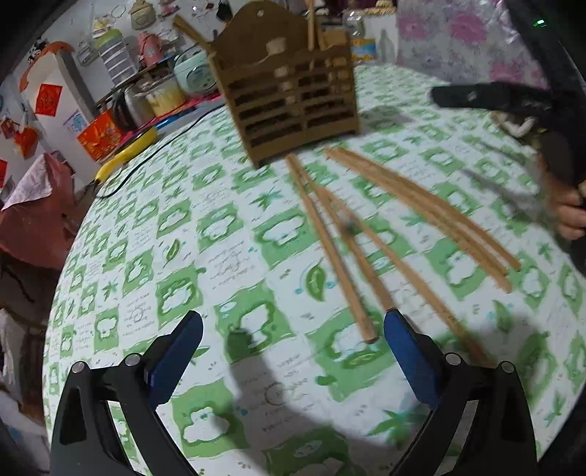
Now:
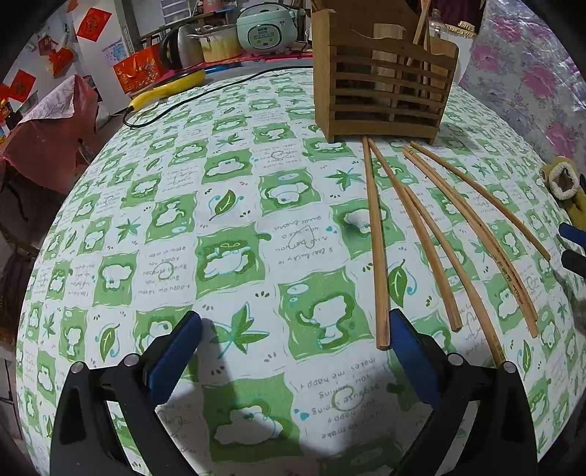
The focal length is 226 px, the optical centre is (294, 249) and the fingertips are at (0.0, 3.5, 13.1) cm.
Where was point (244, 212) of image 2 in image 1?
[186, 254]
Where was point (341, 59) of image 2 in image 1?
[239, 94]
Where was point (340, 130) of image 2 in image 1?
[260, 155]
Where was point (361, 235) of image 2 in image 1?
[278, 246]
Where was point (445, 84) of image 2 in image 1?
[348, 72]
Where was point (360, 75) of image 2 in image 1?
[264, 98]
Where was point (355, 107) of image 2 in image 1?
[266, 129]
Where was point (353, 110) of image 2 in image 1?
[266, 133]
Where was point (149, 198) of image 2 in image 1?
[121, 260]
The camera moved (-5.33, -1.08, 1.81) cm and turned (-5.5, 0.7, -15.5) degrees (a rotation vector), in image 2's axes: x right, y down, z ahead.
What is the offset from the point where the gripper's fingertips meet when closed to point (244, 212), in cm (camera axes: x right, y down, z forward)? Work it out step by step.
In image 1: (186, 254)
Lens distortion: too large to triangulate
Depth ~ 15.4 cm
Right of the camera = (x - centre x) * depth / focal length = (244 - 294) * 15.4 / 226 = -3.4 cm
Down from the camera = (y - centre y) * depth / focal length = (212 - 249) * 15.4 / 226 = -2.5 cm
From the fingertips = (right, down, depth) - fingertips = (-3.4, -2.5, 15.4) - (0.0, 3.5, 13.1) = (-3.4, -6.0, 2.3) cm
Between the fingers? no
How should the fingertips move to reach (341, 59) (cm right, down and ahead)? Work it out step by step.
In image 1: (239, 94)
Lens distortion: too large to triangulate
Depth ~ 13.7 cm
Right of the camera ~ 4.0 cm
Down from the camera ~ -16.0 cm
From the fingertips = (right, down, depth) - fingertips = (4.0, -16.0, 13.7) - (0.0, 3.5, 13.1) = (4.0, -19.5, 0.6) cm
Between the fingers? no
